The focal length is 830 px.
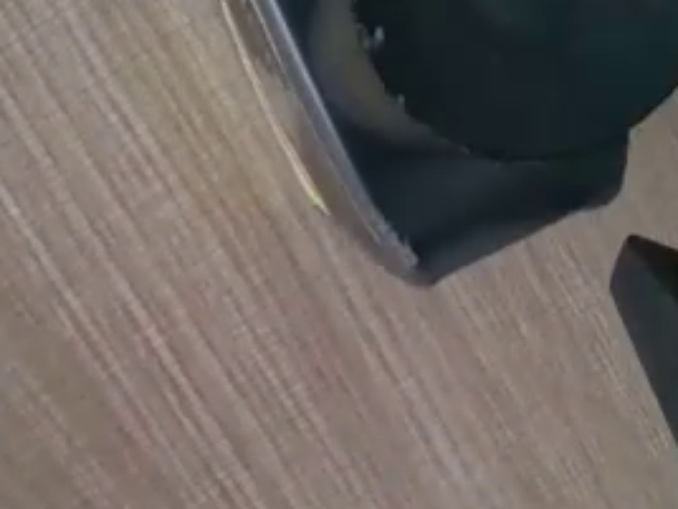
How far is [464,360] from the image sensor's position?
21.0 centimetres

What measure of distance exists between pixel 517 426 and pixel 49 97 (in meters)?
0.141

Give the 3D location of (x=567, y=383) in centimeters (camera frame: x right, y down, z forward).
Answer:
(5.7, 3.3, 21.5)

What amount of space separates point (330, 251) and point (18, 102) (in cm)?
8.2

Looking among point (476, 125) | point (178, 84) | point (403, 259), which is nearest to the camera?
point (476, 125)

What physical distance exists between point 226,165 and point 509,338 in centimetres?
8.2

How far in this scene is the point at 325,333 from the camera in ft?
0.673

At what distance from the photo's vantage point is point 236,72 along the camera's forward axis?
19.4 cm

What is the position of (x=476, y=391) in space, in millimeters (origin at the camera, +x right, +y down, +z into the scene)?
(34, 35, 212)

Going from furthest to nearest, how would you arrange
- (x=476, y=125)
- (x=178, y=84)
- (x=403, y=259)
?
(x=178, y=84), (x=403, y=259), (x=476, y=125)

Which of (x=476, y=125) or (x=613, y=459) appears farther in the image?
(x=613, y=459)

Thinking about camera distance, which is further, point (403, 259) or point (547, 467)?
point (547, 467)

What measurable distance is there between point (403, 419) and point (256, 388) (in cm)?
3.8

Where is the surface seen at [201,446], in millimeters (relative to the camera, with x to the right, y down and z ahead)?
(-35, 49, 206)

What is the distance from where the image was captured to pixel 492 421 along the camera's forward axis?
214 mm

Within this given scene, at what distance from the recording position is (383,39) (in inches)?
2.75

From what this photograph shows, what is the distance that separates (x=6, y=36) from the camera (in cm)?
18.6

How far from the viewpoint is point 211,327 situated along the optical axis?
0.202m

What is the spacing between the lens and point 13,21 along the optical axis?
18.6 centimetres

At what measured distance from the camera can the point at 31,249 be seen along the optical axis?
0.194m

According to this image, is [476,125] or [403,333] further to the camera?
[403,333]

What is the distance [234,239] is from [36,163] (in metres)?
0.051

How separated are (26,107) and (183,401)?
81 mm
